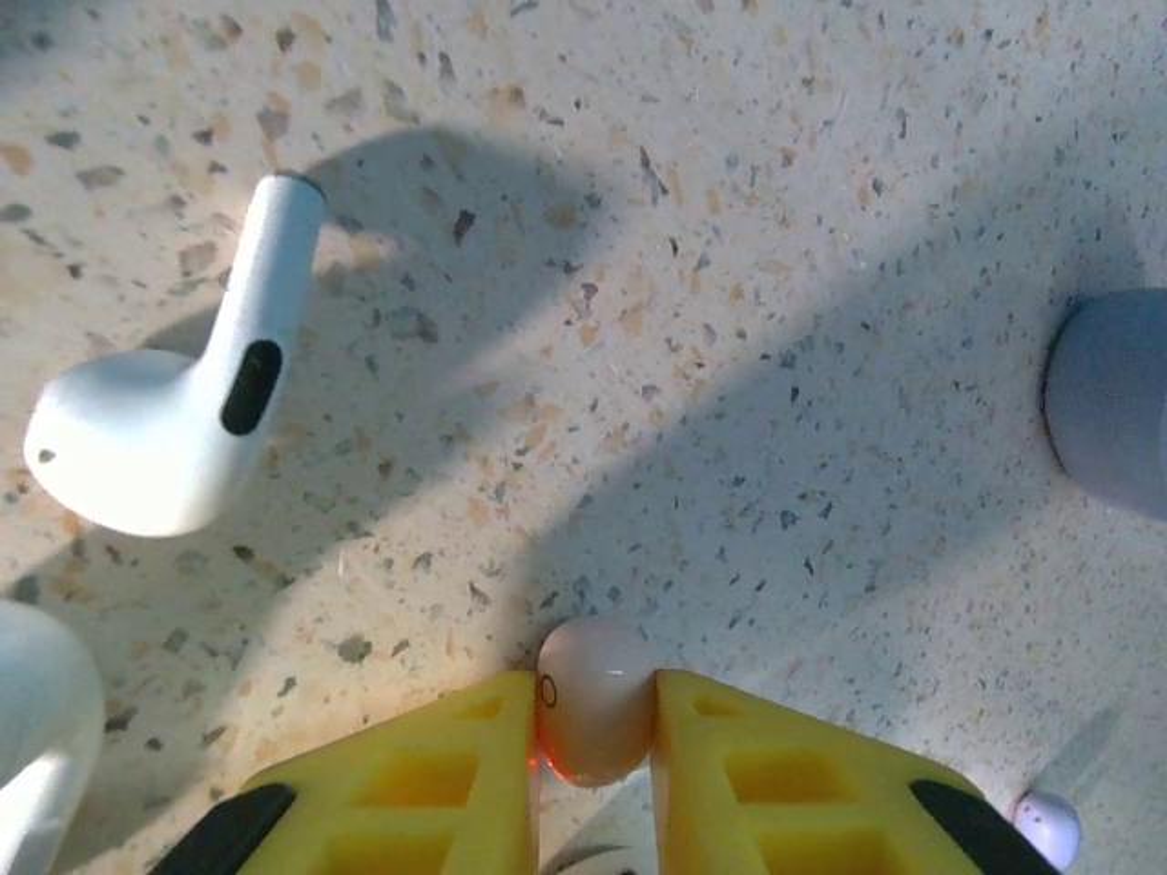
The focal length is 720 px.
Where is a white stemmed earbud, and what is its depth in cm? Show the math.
Location: (143, 438)
Opposite edges: (72, 508), (309, 281)
Apparent size = sqrt((309 - 72)^2 + (508 - 281)^2) = 328 px
Real size ≈ 2.6 cm
Distance from the camera = focal length * real size / apparent size = 720 * 2.6 / 328 = 5.7 cm
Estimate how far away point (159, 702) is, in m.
0.07
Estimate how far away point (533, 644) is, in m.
0.09
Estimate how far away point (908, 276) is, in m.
0.12
